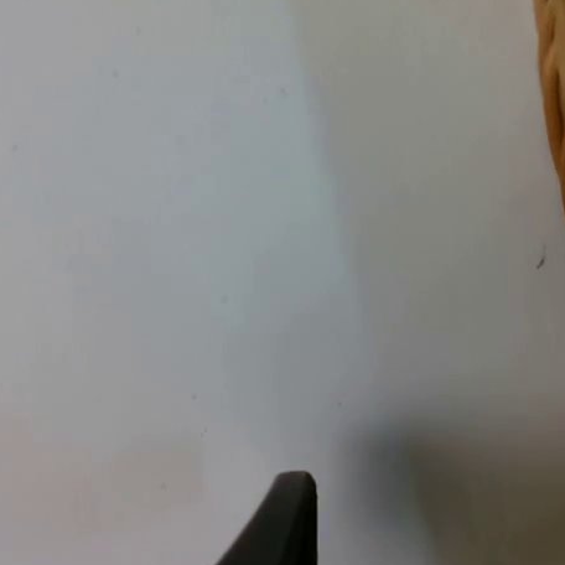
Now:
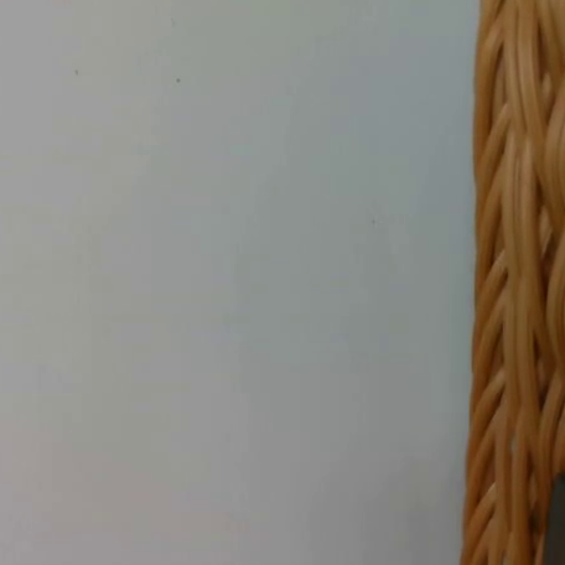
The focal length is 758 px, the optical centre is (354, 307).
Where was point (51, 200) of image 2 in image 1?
out of view
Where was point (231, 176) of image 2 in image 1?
[30, 394]
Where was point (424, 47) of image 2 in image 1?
[382, 101]
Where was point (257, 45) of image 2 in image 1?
[52, 149]
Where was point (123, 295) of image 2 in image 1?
out of view
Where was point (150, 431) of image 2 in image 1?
out of view
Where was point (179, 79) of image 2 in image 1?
out of view
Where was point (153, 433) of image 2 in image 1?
out of view
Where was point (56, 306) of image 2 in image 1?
out of view
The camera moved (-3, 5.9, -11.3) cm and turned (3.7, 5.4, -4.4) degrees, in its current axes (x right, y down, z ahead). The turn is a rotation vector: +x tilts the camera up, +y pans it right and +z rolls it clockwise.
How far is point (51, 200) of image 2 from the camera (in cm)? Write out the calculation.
Match in image 1: out of view, so can't triangulate
Depth by eye ≈ 21.0 cm
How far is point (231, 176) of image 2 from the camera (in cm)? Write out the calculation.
Match in image 1: (30, 394)
Lens distortion: small
Without the rotation = (30, 394) rotated by (-3.7, -5.4, 4.4) degrees = (-70, 420)
Disparity in x = -70 - 231 = -301 px
Pixels from centre = -70 - 354 = -424 px
Depth = (focal length × move right - pixels from centre × move ahead) / disparity = (758 × (-3) - (-424) × (-11.3)) / (-301) = (-2274 - 4791.2) / (-301) = -7065.2 / (-301) = 23.5 cm
